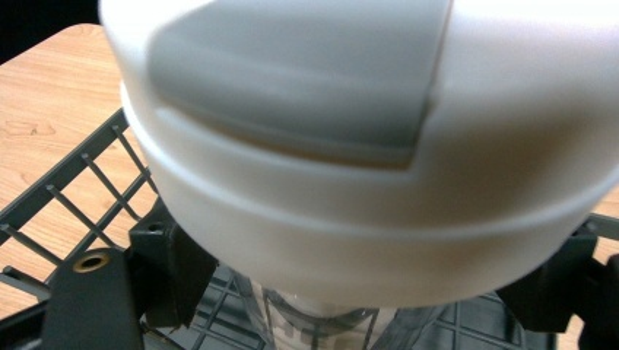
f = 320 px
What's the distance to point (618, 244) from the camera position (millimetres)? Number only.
215
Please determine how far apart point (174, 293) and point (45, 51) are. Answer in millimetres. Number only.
480
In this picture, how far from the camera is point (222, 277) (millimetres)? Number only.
193
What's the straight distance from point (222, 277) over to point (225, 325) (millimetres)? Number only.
28
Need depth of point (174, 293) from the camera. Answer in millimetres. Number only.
72
